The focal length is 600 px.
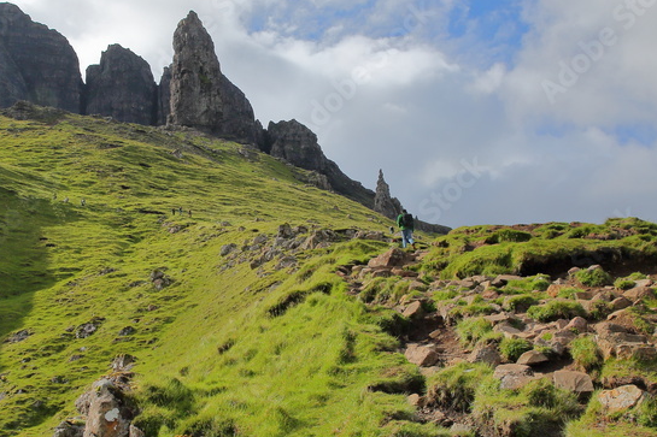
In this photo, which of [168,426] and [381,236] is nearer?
[168,426]

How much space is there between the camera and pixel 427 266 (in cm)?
2579

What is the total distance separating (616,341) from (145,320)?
143 ft

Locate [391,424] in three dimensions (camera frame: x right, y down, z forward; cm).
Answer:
(134, 451, 1283)

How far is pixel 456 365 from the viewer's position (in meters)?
15.2

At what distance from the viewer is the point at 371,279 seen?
976 inches

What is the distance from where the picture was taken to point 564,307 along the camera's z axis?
16.9 meters

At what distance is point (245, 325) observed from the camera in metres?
25.1

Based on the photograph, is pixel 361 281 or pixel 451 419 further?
pixel 361 281

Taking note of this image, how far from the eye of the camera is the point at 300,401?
15294mm

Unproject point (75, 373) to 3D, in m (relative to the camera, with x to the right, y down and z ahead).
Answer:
(-18.84, 11.61, 42.23)

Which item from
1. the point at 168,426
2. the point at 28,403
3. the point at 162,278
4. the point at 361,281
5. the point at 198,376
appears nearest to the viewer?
the point at 168,426

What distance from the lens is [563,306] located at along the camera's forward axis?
55.5 feet

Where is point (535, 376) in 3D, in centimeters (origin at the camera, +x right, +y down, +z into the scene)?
(457, 356, 1348)

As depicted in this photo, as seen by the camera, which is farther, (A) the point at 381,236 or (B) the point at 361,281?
(A) the point at 381,236

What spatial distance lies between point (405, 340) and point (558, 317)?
454 cm

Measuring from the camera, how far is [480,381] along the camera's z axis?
1405 cm

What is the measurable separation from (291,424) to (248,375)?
4.83 m

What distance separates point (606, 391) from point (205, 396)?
1074 centimetres

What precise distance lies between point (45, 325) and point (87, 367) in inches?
654

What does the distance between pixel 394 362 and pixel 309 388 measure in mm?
2561

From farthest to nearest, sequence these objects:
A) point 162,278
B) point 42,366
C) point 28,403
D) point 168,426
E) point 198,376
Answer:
point 162,278 > point 42,366 > point 28,403 > point 198,376 > point 168,426

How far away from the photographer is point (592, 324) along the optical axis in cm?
1594
